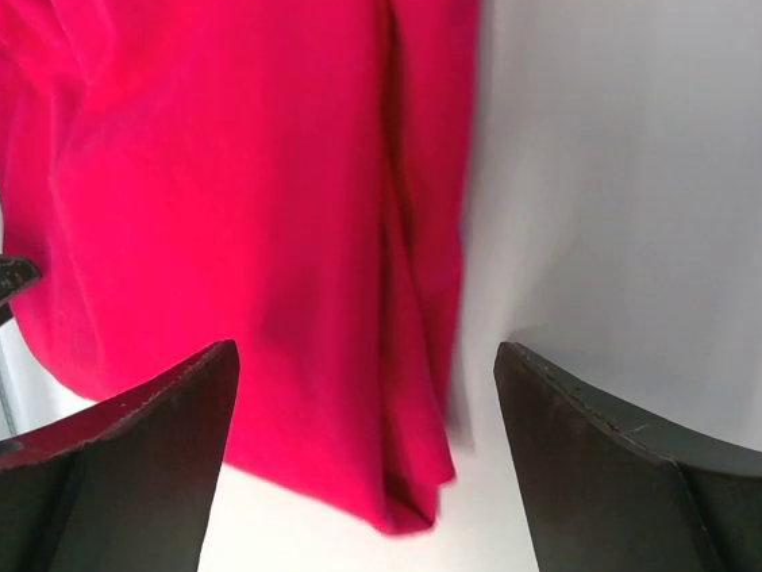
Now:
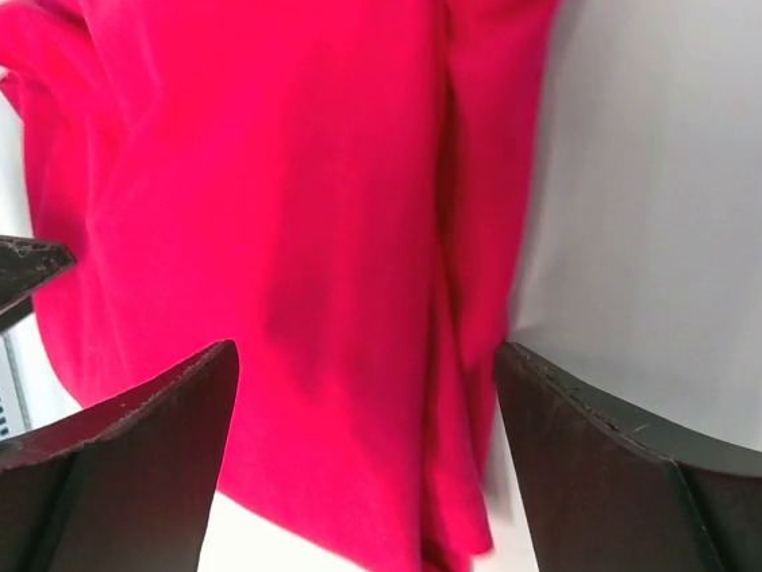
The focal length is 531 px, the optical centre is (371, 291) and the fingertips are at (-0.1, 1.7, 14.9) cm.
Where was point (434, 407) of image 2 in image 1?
[391, 337]
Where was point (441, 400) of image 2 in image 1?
[397, 329]
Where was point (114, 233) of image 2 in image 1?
[77, 194]
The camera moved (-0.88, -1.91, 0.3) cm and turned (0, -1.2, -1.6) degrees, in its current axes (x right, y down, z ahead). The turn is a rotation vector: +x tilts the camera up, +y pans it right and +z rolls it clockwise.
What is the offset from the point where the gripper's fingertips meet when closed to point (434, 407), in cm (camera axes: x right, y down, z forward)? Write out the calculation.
Match in image 1: (391, 337)
Lens distortion: small
With the camera's turn undone = (391, 337) rotated by (0, 1.2, 1.6) degrees = (401, 338)
Disparity in y = 338 − 407 = -69 px
Pixels from centre = 338 − 291 = 47 px
Depth = (focal length × move down − pixels from centre × move ahead) ÷ disparity = (531 × (-1.91) − 47 × 0.3) ÷ (-69) = (-1014.21 − 14.1) ÷ (-69) = -1028.31 ÷ (-69) = 14.9 cm
Right of the camera = (x − centre x) × depth ÷ focal length = (434 − 371) × 14.9 ÷ 531 = 1.8 cm
Down from the camera = (y − centre y) × depth ÷ focal length = (407 − 291) × 14.9 ÷ 531 = 3.3 cm
Offset = (right, down, depth) − fingertips = (1.8, 3.3, 14.9) − (-0.1, 1.7, 14.9) = (1.9, 1.6, 0.0) cm
Would the fingertips close on that exact spot? yes
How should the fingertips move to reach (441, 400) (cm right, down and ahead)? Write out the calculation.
Match in image 1: (397, 329)
Lens distortion: small
With the camera's turn undone = (397, 329) rotated by (0, 1.2, 1.6) degrees = (407, 330)
Disparity in y = 330 − 400 = -70 px
Pixels from centre = 330 − 291 = 39 px
Depth = (focal length × move down − pixels from centre × move ahead) ÷ disparity = (531 × (-1.91) − 39 × 0.3) ÷ (-70) = (-1014.21 − 11.7) ÷ (-70) = -1025.91 ÷ (-70) = 14.7 cm
Right of the camera = (x − centre x) × depth ÷ focal length = (441 − 371) × 14.7 ÷ 531 = 1.9 cm
Down from the camera = (y − centre y) × depth ÷ focal length = (400 − 291) × 14.7 ÷ 531 = 3.0 cm
Offset = (right, down, depth) − fingertips = (1.9, 3.0, 14.7) − (-0.1, 1.7, 14.9) = (2.0, 1.3, -0.2) cm
Would the fingertips close on that exact spot? maybe
